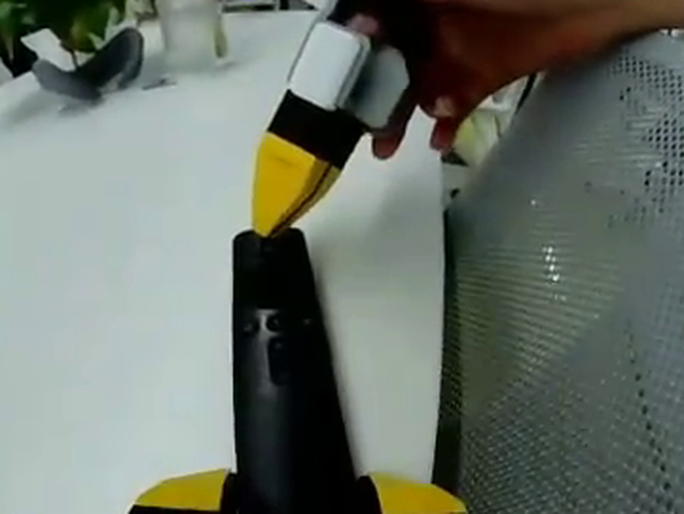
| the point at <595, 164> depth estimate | 14 centimetres |
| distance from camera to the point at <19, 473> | 10 centimetres |
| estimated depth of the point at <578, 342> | 12 centimetres |
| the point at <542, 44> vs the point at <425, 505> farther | The point at <542, 44> |
